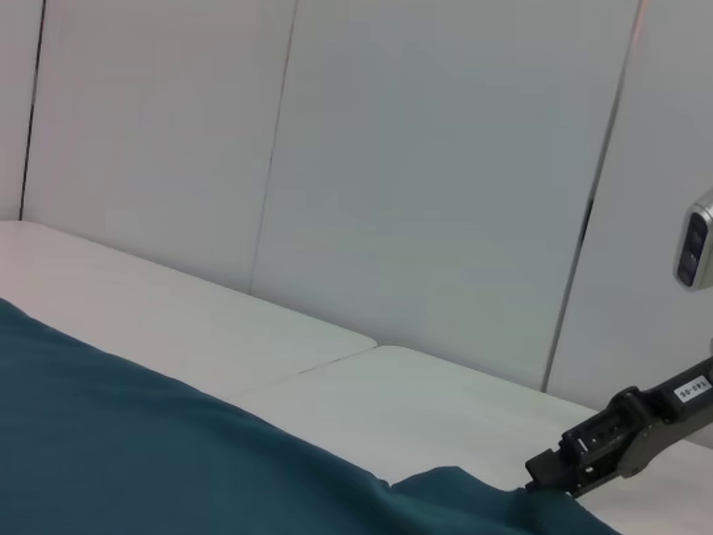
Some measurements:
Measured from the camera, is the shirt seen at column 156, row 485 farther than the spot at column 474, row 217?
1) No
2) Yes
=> 1) No
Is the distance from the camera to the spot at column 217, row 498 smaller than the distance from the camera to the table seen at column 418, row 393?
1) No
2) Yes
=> 2) Yes
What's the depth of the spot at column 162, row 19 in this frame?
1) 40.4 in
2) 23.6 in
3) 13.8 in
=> 1) 40.4 in
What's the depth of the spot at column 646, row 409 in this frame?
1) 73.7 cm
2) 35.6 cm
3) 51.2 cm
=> 3) 51.2 cm
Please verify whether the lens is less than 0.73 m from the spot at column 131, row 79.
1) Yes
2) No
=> 2) No
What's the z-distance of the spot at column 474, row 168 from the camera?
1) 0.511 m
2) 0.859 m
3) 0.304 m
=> 2) 0.859 m
